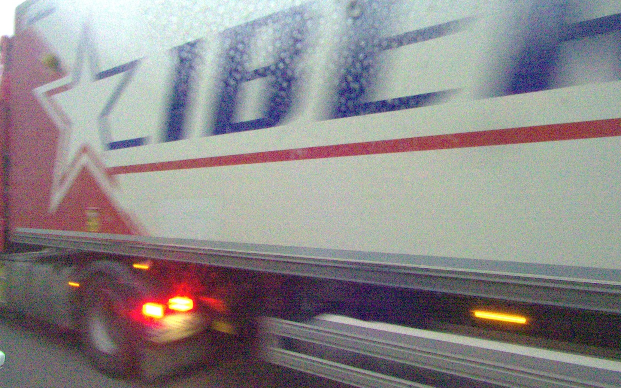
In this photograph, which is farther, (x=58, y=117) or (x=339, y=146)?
(x=58, y=117)

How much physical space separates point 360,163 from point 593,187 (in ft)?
3.66

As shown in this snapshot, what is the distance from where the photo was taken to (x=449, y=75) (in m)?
1.84

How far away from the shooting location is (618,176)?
146 cm

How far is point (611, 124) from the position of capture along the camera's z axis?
1505 millimetres

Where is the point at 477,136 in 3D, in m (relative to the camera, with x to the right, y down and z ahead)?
(0.83, -0.27, 1.79)

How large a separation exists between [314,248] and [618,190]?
1.48m

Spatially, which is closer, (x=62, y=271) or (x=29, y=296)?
(x=62, y=271)

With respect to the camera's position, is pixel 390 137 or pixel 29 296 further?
pixel 29 296

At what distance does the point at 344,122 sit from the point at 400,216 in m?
0.63

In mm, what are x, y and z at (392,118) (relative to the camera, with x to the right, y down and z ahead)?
(459, -404, 2032)

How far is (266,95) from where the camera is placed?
8.23 ft

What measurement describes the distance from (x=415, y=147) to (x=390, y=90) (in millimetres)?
346

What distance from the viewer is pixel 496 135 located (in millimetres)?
1740

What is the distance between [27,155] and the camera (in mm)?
4645

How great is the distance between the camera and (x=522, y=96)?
66.3 inches

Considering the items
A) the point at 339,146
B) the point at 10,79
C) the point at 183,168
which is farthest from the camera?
the point at 10,79

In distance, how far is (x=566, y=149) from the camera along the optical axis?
1.57 metres

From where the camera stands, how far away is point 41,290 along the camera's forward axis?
4.38 meters

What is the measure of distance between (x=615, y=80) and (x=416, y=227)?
105cm

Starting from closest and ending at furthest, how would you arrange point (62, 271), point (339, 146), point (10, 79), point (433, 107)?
point (433, 107) < point (339, 146) < point (62, 271) < point (10, 79)

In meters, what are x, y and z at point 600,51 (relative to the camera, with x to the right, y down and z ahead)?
(1.21, -0.57, 1.49)

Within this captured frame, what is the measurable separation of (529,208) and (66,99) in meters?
4.46
